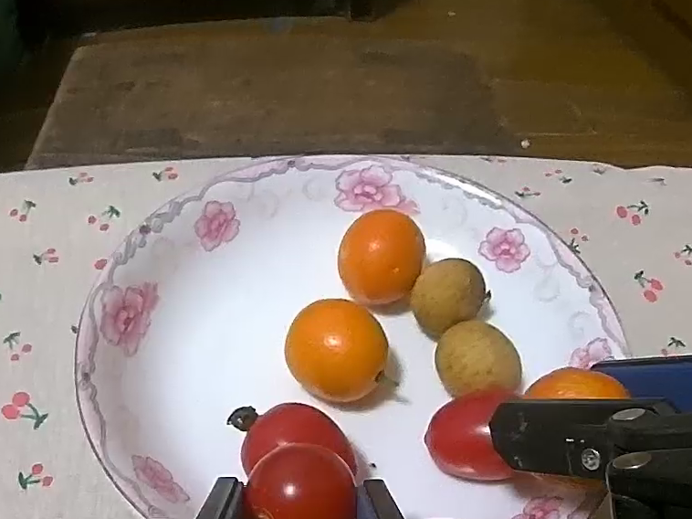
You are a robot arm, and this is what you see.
Question: If someone pokes the right side of the red cherry tomato at 301,488 from the camera's perspective, does it slide farther or closer with respect to the small brownish-yellow mottled fruit at 474,352?
[A] farther
[B] closer
Answer: [A] farther

Question: In a horizontally mirrored copy of this shot, the red cherry tomato at 301,488 sits on which side of the small brownish-yellow mottled fruit at 474,352, right or left?
[A] left
[B] right
Answer: [B] right

Question: If a grayscale depth render shows close things white and distant things black, which would be blacker, the small brownish-yellow mottled fruit at 474,352 or the red cherry tomato at 301,488?
[A] the small brownish-yellow mottled fruit
[B] the red cherry tomato
Answer: [A] the small brownish-yellow mottled fruit

Question: Sliding the white flowered plate at 190,311 straight sideways out of the frame, which way is the longer trip, right or left?
[A] left
[B] right
Answer: [B] right

